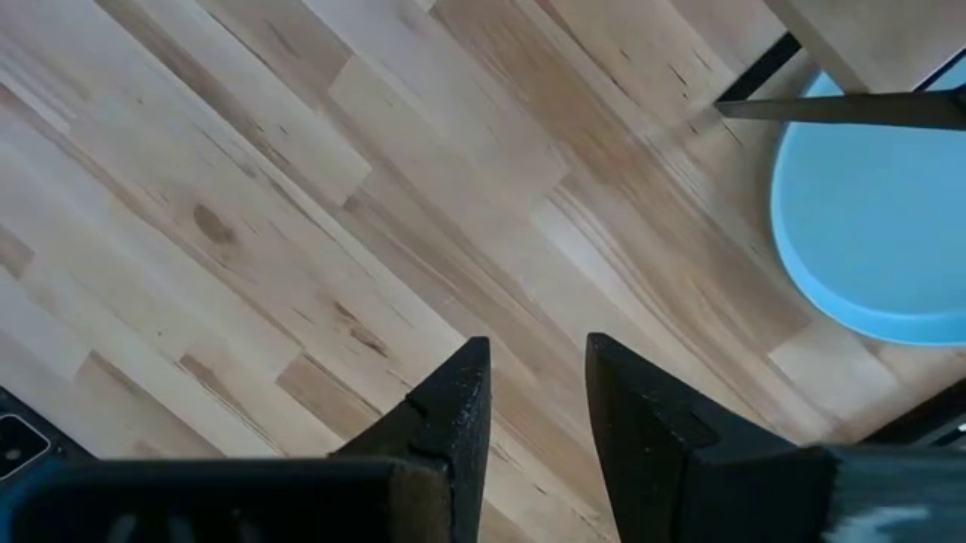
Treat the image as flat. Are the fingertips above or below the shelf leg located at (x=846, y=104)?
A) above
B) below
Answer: B)
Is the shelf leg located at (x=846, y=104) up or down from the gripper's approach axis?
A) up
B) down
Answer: A)
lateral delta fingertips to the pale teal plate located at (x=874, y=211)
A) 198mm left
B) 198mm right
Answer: B)
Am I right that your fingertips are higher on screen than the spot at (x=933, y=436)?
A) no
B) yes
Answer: B)
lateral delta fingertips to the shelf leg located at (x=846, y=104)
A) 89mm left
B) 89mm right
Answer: B)
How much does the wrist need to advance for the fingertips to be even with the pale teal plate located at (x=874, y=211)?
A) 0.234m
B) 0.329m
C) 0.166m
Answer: C)
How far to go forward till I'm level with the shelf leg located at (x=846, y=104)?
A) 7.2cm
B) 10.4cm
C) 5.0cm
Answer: C)
